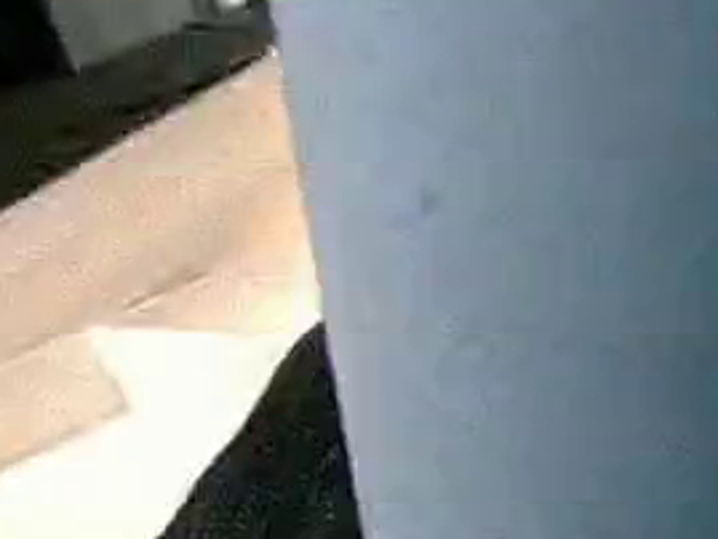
Prompt: Guess how far the point at 297,462 is from the lens. No need to be exact. Answer in a sentence.
Response: Measured from the camera, the point at 297,462 is 8 cm away.

Prompt: The point at 668,537 and the point at 252,369: which is further from the camera? Answer in a sentence.
Response: Between the point at 668,537 and the point at 252,369, the object deeper in the scene is the point at 252,369.

Prompt: How far is it from the point at 668,537 over to the point at 639,398? No need to be exact. Answer in a sentence.
Response: Measured in 3D, the distance from the point at 668,537 to the point at 639,398 is 1 cm.

